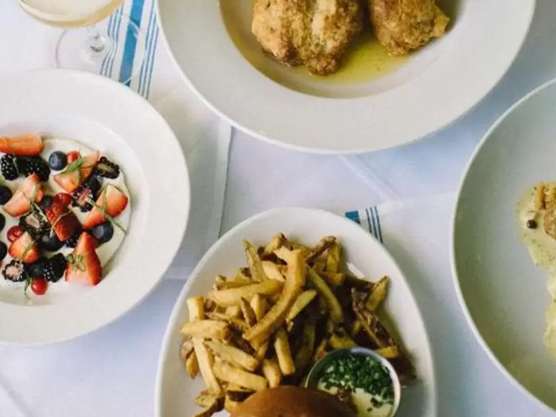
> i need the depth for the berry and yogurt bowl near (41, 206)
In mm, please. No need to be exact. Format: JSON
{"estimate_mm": 924}
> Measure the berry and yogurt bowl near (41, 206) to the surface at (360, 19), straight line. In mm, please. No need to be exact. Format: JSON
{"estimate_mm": 261}
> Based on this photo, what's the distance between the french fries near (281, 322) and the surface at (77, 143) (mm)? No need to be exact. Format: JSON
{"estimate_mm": 213}
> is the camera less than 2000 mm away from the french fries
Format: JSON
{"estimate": true}
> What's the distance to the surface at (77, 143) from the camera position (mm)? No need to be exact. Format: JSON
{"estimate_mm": 949}
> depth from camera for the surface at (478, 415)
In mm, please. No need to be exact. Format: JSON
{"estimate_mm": 842}
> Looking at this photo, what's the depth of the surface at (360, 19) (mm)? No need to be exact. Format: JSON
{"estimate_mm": 937}
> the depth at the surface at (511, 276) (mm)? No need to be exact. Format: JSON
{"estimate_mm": 853}
